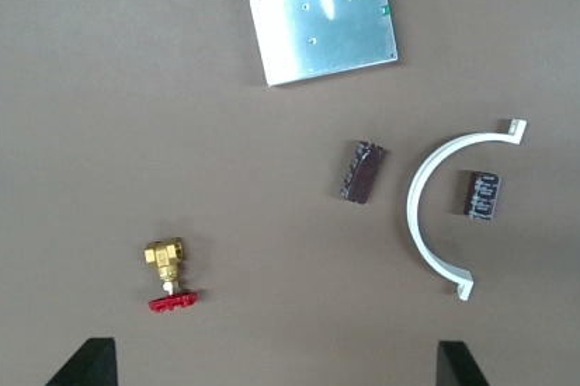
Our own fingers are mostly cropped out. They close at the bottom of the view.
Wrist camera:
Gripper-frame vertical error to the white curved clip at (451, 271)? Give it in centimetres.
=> Down 8.8 cm.
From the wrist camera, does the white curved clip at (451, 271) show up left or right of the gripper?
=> Right.
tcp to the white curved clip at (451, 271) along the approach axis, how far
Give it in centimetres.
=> 40.9 cm.
